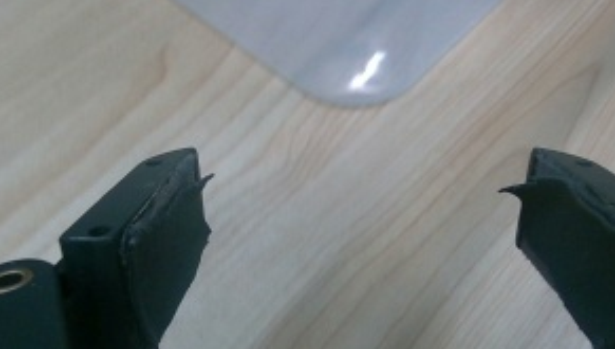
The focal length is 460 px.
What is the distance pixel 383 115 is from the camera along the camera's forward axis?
161 mm

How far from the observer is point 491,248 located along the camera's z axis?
0.443 feet

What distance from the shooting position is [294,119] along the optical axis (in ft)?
0.535

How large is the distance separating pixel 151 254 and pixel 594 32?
0.180 meters

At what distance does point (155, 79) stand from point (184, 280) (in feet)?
0.359

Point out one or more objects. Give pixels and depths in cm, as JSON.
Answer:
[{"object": "box", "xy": [337, 3], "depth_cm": 18.9}]

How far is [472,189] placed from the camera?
0.474 ft

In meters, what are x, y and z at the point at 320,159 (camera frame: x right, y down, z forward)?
(0.004, -0.005, 0.154)

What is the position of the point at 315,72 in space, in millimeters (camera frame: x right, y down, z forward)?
(3, -38, 172)

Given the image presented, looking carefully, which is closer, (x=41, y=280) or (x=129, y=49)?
(x=41, y=280)

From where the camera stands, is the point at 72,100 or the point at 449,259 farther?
the point at 72,100

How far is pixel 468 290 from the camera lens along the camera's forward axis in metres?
0.129

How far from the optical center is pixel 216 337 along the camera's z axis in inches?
5.08

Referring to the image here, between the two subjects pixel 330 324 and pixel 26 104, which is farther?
pixel 26 104

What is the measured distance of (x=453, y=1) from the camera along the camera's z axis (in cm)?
18.5

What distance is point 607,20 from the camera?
175 millimetres

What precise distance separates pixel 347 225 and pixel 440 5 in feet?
0.338

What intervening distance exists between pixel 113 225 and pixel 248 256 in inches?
2.83
